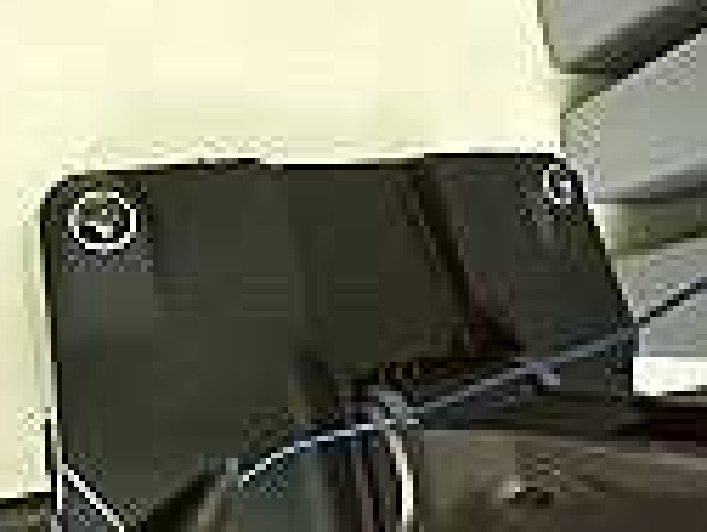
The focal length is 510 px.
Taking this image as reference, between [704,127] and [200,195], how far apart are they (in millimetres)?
795

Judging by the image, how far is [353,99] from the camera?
91.1 centimetres

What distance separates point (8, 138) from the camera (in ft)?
2.176

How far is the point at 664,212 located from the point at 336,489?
3.126 ft

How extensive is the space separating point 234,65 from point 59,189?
490mm

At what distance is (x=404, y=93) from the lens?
37.68 inches

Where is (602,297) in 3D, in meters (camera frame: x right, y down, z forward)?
(0.302, 0.038, 0.653)

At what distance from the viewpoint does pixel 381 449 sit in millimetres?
393

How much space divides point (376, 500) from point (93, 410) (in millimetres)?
234

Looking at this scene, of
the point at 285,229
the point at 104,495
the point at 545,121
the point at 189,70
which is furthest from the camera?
the point at 545,121

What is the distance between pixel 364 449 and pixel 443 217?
0.285 metres

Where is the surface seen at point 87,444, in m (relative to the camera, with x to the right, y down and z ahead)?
(-0.208, 0.140, 0.385)

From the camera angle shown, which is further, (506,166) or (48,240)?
(506,166)

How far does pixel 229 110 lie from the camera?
80.8 cm

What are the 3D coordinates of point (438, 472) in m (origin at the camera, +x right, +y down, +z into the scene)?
(0.058, 0.144, 0.362)

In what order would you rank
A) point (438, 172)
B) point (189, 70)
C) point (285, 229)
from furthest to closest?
point (189, 70), point (438, 172), point (285, 229)

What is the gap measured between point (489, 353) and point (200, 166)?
1.142 ft

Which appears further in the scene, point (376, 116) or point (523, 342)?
point (376, 116)

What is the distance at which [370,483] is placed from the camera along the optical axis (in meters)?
0.404

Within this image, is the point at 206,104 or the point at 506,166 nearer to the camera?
the point at 506,166

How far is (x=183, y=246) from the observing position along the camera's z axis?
451 mm

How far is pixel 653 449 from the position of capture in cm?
25.4

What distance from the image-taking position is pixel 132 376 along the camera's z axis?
0.408 m
